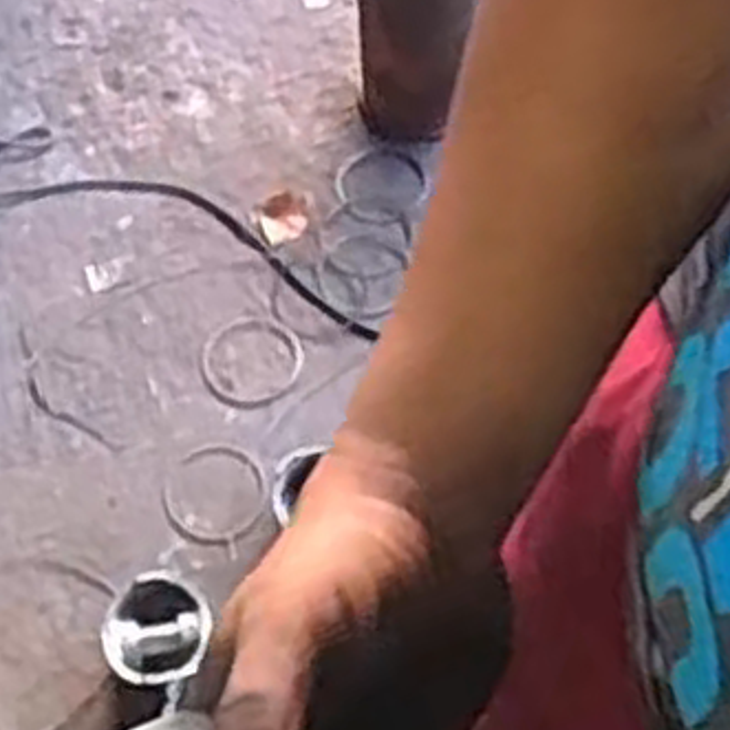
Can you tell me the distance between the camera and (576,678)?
854 millimetres

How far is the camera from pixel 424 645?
0.461 metres

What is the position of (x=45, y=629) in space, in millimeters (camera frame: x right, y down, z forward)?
(-298, 245, 1435)

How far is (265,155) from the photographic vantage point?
169.8cm

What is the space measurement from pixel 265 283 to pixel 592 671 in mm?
828

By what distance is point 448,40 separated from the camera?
1583mm

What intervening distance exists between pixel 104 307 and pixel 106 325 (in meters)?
0.022

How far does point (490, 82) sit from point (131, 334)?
117.7 cm

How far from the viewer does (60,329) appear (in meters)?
1.596

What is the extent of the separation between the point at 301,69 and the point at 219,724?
4.670 feet

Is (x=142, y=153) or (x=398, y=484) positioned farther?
(x=142, y=153)

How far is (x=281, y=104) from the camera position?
5.686ft

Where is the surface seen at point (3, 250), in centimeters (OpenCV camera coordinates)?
(-39.2, -12.3, 163.8)

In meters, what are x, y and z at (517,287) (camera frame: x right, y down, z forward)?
(0.045, -0.023, 0.459)

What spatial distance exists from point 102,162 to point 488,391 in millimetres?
1305

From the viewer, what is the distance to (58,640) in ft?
4.699

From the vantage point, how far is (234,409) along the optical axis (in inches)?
60.43

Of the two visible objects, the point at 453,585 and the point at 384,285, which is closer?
the point at 453,585

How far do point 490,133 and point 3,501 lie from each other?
3.729 feet

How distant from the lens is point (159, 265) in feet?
5.346
